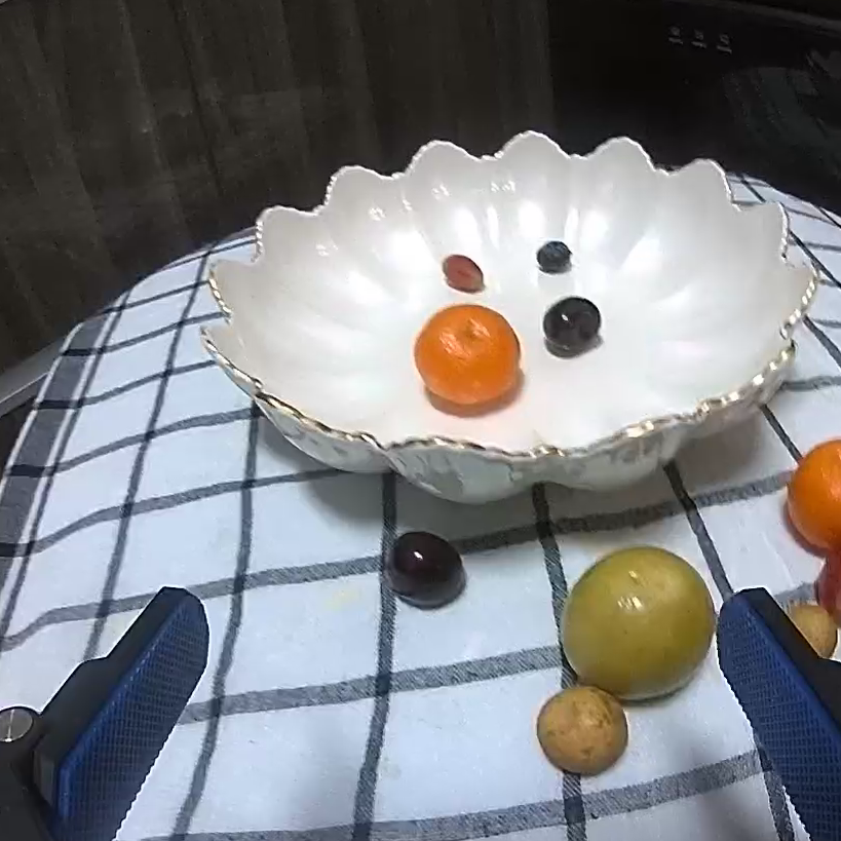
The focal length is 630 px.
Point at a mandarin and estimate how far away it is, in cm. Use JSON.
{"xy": [468, 355], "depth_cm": 26.9}
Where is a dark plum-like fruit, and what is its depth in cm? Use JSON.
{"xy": [427, 566], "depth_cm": 21.3}
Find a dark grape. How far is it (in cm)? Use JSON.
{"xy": [570, 325], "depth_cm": 29.7}
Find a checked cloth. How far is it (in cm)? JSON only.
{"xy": [315, 741], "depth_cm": 18.2}
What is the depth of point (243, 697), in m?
0.20
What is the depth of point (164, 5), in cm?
40.6
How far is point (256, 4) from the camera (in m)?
0.46
